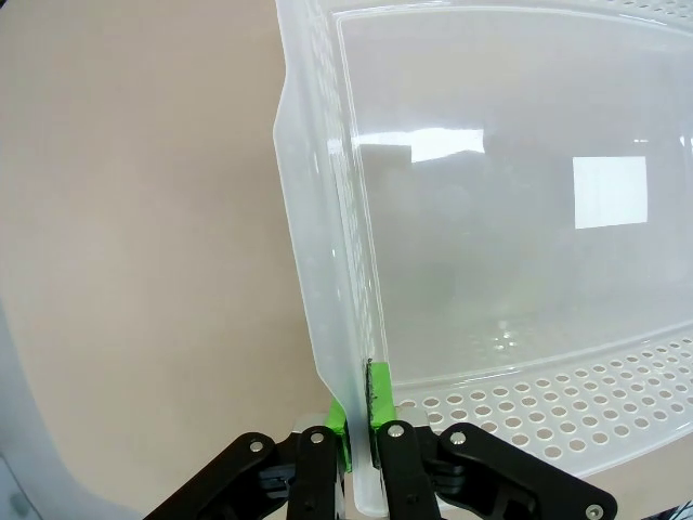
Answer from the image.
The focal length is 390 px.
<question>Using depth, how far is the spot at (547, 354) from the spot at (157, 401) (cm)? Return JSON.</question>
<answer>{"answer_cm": 28.0}</answer>
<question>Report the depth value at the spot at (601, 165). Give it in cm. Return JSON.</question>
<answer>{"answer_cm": 17.5}</answer>
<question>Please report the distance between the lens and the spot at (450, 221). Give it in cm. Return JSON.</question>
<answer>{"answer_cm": 19.6}</answer>
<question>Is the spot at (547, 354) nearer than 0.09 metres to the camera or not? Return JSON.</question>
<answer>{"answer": false}</answer>
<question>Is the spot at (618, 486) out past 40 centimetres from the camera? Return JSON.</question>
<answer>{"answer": false}</answer>
